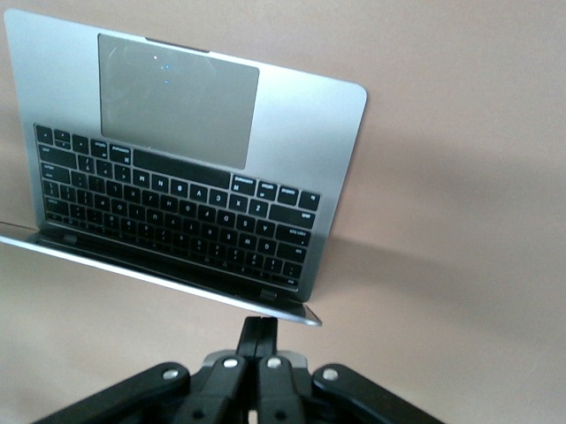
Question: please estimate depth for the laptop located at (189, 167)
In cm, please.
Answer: 30.5

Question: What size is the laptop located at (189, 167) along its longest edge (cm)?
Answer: 30.1

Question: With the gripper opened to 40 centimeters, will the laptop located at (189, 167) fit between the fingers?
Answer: yes

